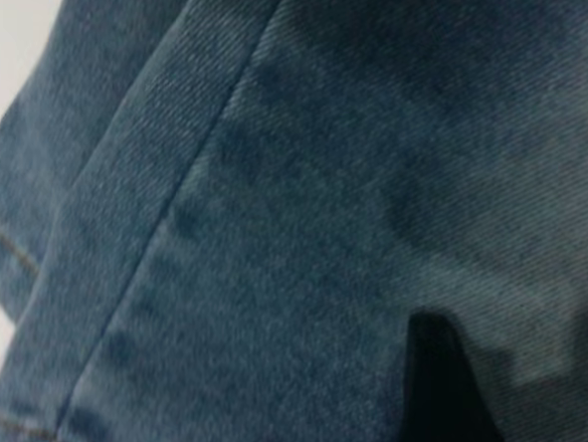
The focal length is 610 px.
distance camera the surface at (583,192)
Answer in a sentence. From the viewpoint of this photo, the surface at (583,192) is 11.4 cm away.
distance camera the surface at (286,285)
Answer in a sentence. From the viewpoint of this photo, the surface at (286,285) is 12.7 cm away.
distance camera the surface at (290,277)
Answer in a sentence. From the viewpoint of this photo, the surface at (290,277) is 12.7 cm away.
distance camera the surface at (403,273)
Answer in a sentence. From the viewpoint of this photo, the surface at (403,273) is 12.2 cm away.
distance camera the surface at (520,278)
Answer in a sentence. From the viewpoint of this photo, the surface at (520,278) is 11.6 cm away.
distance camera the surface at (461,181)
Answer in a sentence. From the viewpoint of this photo, the surface at (461,181) is 11.8 cm away.
